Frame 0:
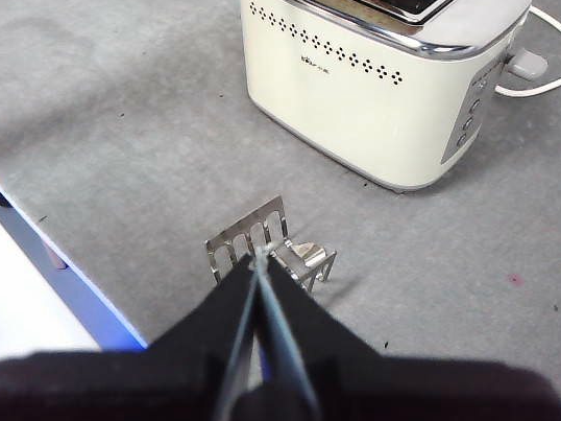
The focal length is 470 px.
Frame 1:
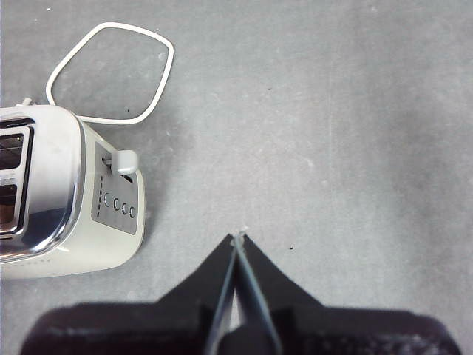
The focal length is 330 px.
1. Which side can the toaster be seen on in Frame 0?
right
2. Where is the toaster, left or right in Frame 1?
left
